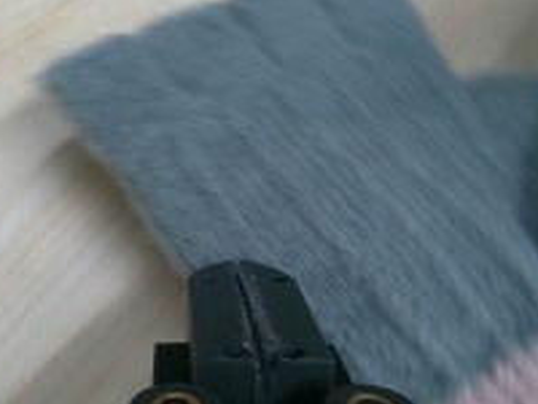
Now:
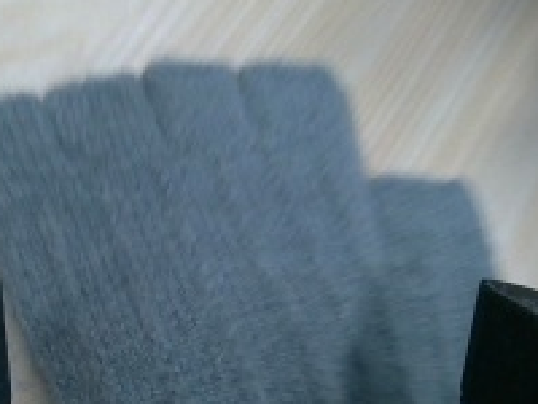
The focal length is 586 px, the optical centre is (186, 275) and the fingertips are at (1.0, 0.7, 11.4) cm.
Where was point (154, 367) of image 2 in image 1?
[348, 274]
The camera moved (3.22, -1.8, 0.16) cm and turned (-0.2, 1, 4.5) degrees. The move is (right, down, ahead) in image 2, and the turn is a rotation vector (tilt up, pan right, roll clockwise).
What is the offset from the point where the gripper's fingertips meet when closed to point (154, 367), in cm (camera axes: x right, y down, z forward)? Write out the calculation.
Match in image 1: (348, 274)
Lens distortion: small
With the camera's turn undone = (348, 274) rotated by (0.2, -1, -4.5) degrees = (336, 260)
Disparity in x = 336 - 154 = 182 px
Pixels from centre = 336 - 186 = 150 px
Depth = (focal length × move right - pixels from centre × move ahead) / disparity = (586 × 3.22 - 150 × 0.16) / 182 = (1886.92 - 24) / 182 = 1862.92 / 182 = 10.2 cm
Right of the camera = (x - centre x) × depth / focal length = (154 - 186) × 10.2 / 586 = -0.6 cm
Down from the camera = (y - centre y) × depth / focal length = (367 - 275) × 10.2 / 586 = 1.6 cm
Offset = (right, down, depth) - fingertips = (-0.6, 1.6, 10.2) - (1.0, 0.7, 11.4) = (-1.6, 0.9, -1.2) cm
If I closed now, would that point be between the fingertips? yes
